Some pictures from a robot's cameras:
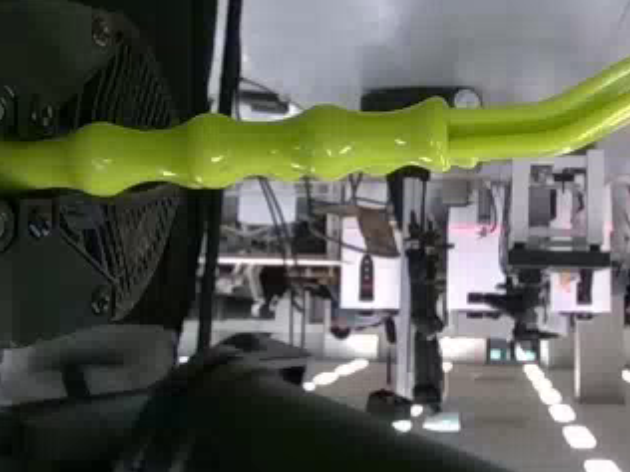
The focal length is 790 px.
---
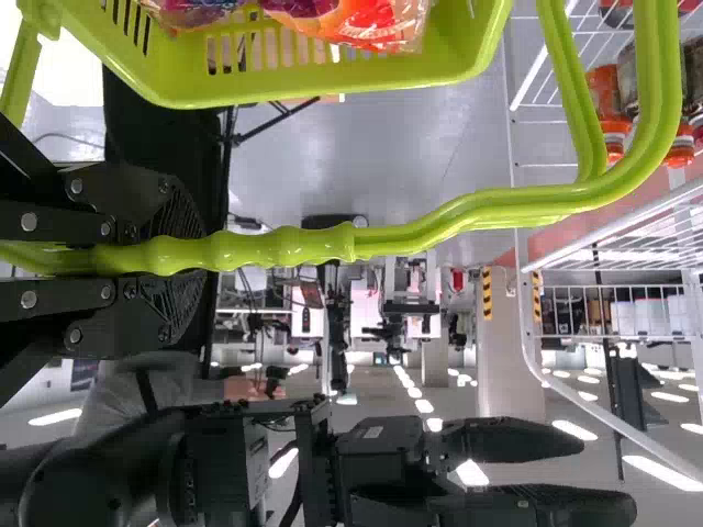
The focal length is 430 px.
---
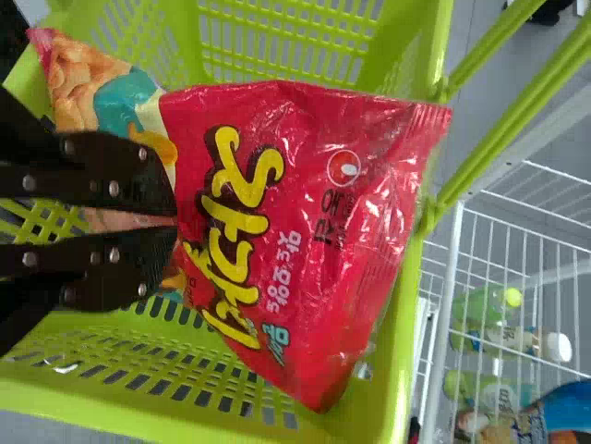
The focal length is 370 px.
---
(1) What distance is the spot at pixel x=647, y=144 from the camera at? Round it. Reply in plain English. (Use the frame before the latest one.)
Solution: From where the picture was taken, the spot at pixel x=647, y=144 is about 0.16 metres away.
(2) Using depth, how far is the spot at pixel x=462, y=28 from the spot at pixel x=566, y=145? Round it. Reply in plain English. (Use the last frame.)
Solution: The spot at pixel x=462, y=28 and the spot at pixel x=566, y=145 sit about 0.70 metres from each other.
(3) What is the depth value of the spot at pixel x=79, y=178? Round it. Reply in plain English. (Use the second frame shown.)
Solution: The distance from the camera to the spot at pixel x=79, y=178 comes out to 0.13 metres.
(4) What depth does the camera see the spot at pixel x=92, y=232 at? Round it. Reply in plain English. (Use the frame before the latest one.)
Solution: The distance from the camera to the spot at pixel x=92, y=232 is 0.13 metres.
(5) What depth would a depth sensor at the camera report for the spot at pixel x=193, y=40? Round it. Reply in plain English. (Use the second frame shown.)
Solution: Seen from the camera, the spot at pixel x=193, y=40 lies at a depth of 0.35 metres.
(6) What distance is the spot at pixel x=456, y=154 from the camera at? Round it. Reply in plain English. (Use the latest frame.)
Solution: From where the picture was taken, the spot at pixel x=456, y=154 is about 1.45 metres away.
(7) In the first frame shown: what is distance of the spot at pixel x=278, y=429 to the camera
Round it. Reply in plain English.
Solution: Along the camera's viewing axis, the spot at pixel x=278, y=429 is 0.30 metres out.
